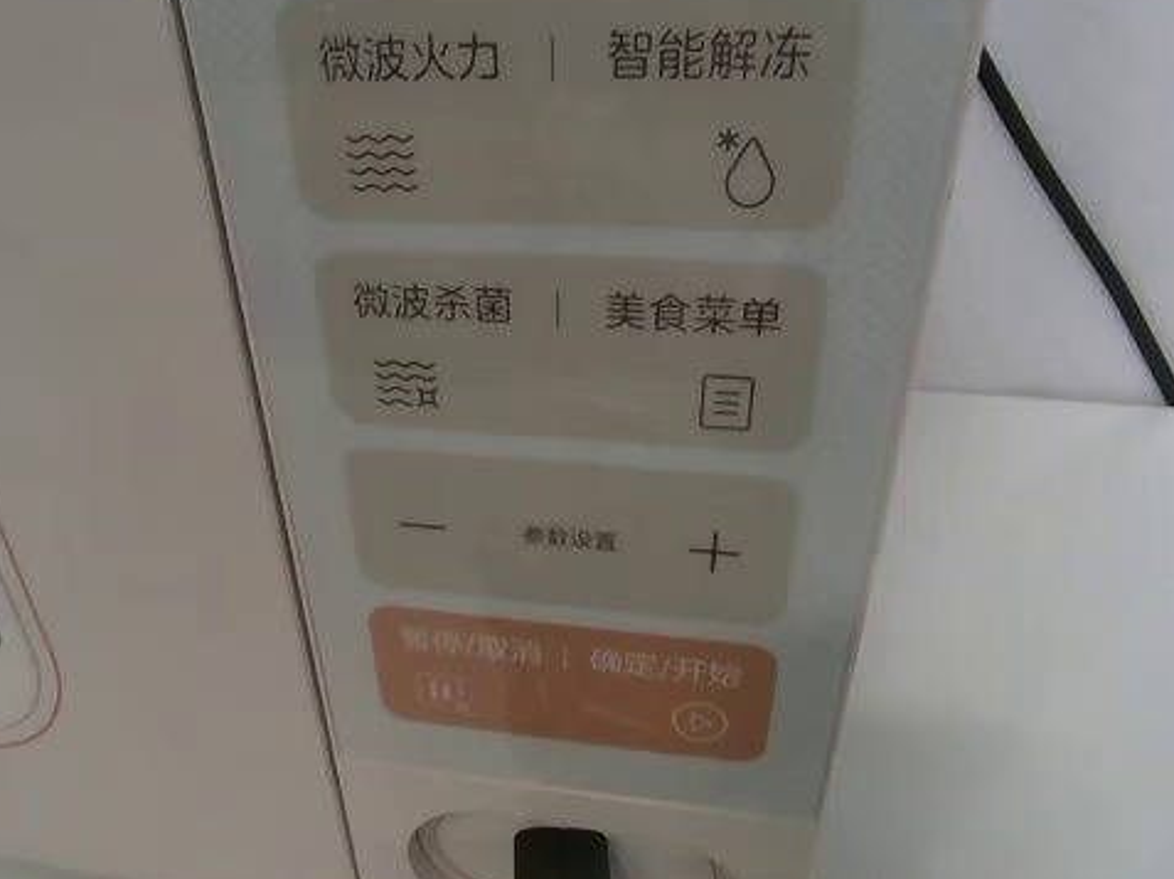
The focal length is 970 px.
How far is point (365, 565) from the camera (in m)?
0.137
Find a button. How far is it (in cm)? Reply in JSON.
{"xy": [636, 540], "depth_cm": 12.5}
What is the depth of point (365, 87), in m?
0.100
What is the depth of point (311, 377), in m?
0.122
